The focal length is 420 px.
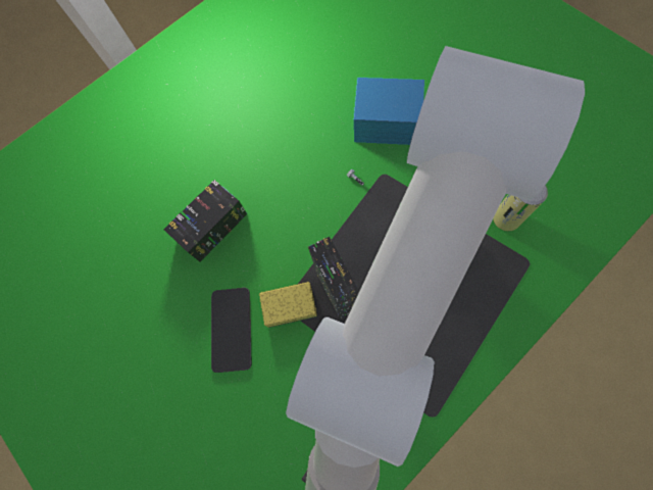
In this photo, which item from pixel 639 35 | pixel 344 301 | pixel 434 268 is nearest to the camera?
pixel 434 268

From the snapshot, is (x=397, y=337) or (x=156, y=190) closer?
(x=397, y=337)

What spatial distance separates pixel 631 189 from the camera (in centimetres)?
84.4

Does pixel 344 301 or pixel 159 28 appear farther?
pixel 159 28

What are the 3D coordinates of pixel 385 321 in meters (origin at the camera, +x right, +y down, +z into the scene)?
(0.049, 0.063, 0.351)

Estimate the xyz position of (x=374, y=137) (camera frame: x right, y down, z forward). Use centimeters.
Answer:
(10.3, -22.8, 89.6)

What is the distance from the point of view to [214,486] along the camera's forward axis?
72.5 centimetres

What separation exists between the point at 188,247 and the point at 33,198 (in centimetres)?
42.3

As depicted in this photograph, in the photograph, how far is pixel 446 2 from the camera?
1.029 meters

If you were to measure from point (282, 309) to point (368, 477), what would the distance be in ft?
1.281

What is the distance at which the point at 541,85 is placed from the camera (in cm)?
31.0

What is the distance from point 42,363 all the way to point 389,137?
0.820 meters

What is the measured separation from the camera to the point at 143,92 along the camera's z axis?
100.5cm

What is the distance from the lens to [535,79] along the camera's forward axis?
1.029ft

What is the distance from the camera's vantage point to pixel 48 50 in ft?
6.560

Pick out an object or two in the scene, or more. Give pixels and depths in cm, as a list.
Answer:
- sponge (288, 304): 78.7 cm
- phone (231, 330): 80.1 cm
- box (387, 109): 84.6 cm

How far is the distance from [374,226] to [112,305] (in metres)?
0.546

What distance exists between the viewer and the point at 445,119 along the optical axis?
321 mm
